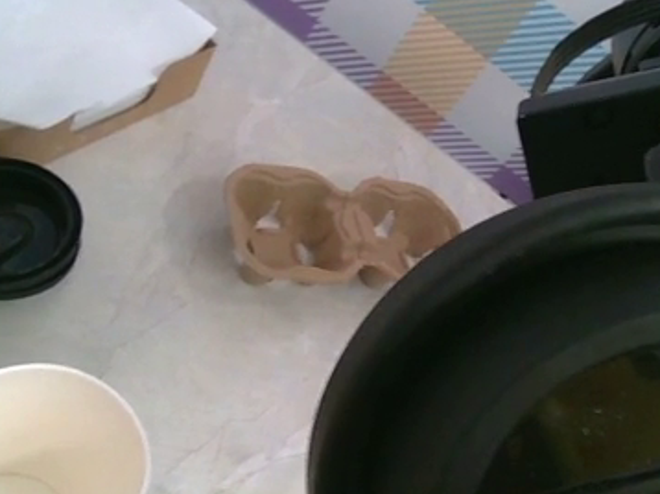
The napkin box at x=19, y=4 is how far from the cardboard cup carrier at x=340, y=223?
27.3 cm
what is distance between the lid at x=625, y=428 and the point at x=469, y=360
2.1 cm
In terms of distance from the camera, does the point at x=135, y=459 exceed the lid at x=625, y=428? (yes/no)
Yes
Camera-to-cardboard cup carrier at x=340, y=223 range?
56.6 cm
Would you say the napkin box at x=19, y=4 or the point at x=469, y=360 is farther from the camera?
The napkin box at x=19, y=4
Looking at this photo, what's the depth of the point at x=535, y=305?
8.3 cm
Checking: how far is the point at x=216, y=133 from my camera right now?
62.1 cm
